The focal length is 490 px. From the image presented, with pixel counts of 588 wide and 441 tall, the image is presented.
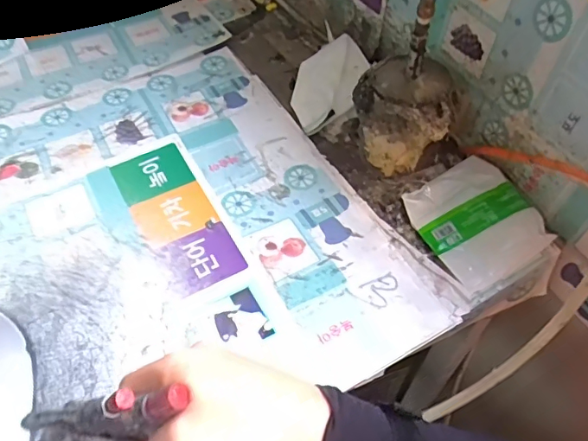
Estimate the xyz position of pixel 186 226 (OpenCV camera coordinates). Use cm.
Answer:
(-12.1, 0.7, 55.1)

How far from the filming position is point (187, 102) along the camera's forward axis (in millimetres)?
683

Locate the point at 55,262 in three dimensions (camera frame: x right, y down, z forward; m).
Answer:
(-0.256, 0.045, 0.524)

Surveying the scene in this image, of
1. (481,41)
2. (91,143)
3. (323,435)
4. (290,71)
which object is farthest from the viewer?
(290,71)

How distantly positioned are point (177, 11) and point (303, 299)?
58.6 centimetres

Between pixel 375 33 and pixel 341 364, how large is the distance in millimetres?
464

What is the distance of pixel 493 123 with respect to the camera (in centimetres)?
57.0

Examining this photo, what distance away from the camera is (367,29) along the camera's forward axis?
698mm

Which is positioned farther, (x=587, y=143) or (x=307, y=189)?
(x=307, y=189)

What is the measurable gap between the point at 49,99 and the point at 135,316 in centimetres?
39.1

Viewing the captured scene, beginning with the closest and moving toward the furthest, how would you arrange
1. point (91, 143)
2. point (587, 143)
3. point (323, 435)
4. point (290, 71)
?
point (323, 435) < point (587, 143) < point (91, 143) < point (290, 71)

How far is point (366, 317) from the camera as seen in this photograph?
18.94 inches

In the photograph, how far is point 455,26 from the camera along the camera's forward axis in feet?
1.834

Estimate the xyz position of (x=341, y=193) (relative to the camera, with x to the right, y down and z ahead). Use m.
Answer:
(0.056, -0.032, 0.578)

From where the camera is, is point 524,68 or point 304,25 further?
point 304,25

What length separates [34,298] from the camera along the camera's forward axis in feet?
1.632

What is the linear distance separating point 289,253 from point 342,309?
0.086 m

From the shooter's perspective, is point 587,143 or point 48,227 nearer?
point 587,143

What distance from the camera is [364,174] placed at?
1.944 feet

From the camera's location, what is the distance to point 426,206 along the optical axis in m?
0.547

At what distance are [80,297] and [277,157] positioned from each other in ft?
0.915

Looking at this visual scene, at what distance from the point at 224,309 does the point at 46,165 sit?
1.029 ft

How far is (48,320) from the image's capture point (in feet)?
1.579
